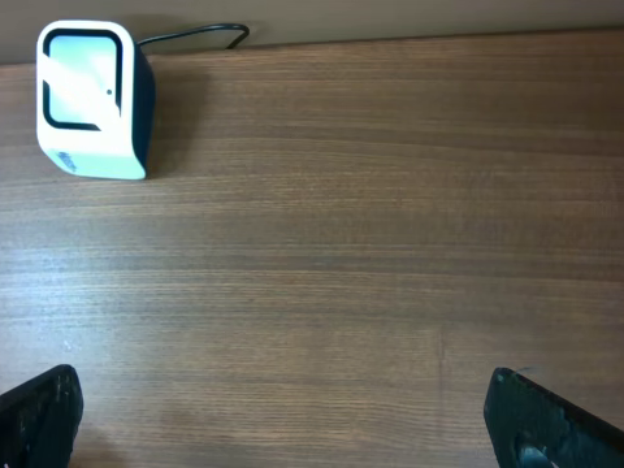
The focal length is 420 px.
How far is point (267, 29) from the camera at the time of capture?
0.426 meters

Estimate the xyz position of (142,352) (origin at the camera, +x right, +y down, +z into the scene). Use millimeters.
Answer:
(-155, 109, 375)

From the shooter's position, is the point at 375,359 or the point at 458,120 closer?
the point at 375,359

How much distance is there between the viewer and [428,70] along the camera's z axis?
436 mm

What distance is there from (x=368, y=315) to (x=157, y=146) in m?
0.265

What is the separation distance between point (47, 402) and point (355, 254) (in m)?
0.330

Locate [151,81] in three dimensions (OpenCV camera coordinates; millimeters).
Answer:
(-160, -152, 407)

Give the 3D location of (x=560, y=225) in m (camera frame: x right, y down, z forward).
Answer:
(0.228, -0.008, 0.401)

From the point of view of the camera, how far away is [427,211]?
40.4 cm

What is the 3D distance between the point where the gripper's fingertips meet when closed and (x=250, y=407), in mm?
299

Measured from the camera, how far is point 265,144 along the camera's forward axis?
41.9cm

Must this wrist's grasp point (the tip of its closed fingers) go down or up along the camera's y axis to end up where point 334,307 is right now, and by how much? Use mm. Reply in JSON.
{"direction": "down", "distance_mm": 32}

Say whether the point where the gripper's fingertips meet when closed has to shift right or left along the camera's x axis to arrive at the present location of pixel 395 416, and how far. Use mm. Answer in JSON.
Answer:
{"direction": "right", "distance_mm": 78}

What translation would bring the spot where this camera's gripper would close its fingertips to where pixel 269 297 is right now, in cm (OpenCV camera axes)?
(-3.2, 2.3, 29.1)

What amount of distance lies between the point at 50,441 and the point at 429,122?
1.348ft

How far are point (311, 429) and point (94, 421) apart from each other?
0.193 meters

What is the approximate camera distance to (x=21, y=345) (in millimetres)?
376

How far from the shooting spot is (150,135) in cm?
41.4

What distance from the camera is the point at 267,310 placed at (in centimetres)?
38.4

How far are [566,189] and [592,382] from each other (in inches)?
6.77

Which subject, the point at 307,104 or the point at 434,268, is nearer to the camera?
the point at 434,268

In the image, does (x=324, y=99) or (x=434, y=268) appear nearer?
(x=434, y=268)

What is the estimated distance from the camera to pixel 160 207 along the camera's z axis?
0.405 metres

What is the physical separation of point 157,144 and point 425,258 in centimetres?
28.5

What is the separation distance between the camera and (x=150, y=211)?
1.325ft
